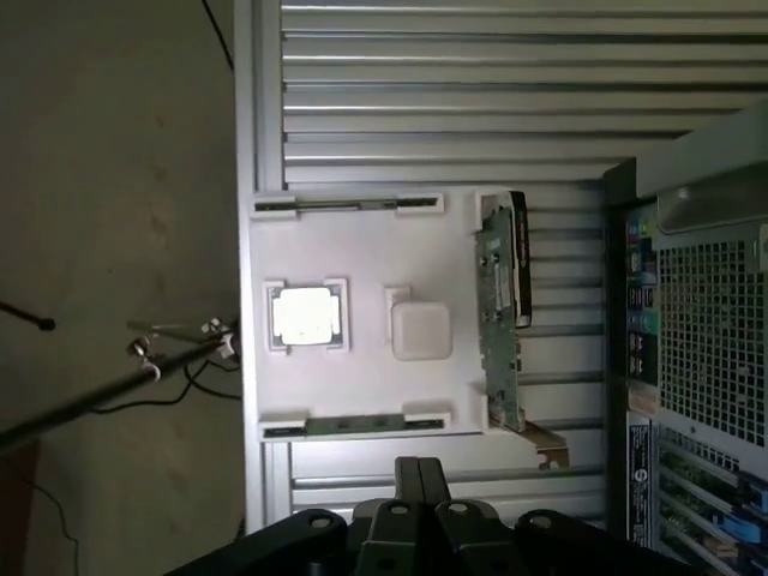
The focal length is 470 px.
Euclidean the white tray near [359, 264]–the slatted table near [444, 96] - 15.4 cm.
distance camera to the case near [702, 359] - 29.3 cm.
the white block near [420, 331]_width - 2.9 cm.
3D dist the ram near [354, 424] to the case near [702, 359] - 24.0 cm.
